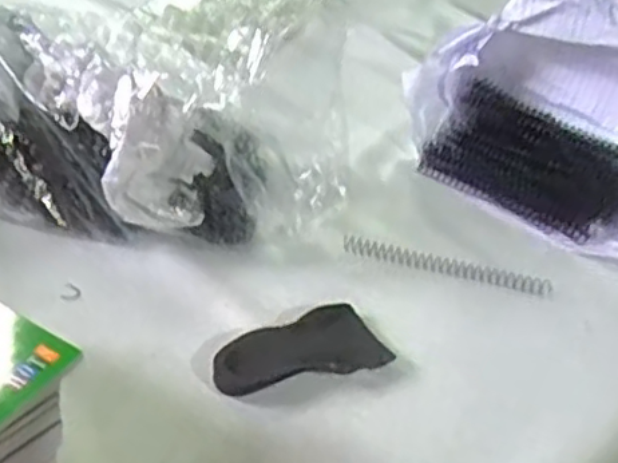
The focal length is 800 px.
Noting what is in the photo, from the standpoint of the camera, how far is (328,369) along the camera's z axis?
0.515 meters

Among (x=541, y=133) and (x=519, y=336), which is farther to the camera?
(x=541, y=133)

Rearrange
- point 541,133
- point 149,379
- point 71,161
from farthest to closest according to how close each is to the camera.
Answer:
point 541,133 → point 71,161 → point 149,379

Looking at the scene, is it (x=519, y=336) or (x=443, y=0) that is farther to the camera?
(x=443, y=0)

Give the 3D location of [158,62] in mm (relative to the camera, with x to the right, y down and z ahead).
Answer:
(-98, -110, 520)

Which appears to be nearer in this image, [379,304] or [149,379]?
[149,379]

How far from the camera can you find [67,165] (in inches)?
22.21

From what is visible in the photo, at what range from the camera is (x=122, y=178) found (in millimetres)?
544

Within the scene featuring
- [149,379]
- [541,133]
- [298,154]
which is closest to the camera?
[149,379]

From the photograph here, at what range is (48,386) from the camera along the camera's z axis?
398 millimetres

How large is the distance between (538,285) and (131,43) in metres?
0.346

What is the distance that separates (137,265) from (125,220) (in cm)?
4.1

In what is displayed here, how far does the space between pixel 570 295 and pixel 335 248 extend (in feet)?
0.599

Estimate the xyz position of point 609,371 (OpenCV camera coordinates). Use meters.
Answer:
(0.212, 0.099, 0.578)

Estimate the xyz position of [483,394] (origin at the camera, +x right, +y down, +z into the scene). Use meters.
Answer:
(0.116, 0.109, 0.539)

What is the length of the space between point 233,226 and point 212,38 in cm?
14.6

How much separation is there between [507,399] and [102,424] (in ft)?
0.872

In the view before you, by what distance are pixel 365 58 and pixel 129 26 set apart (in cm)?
39.4

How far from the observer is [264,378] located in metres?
0.501

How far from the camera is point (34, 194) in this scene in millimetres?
593

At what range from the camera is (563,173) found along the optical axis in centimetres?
72.7

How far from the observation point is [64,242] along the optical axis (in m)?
0.593

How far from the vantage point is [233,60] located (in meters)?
0.504
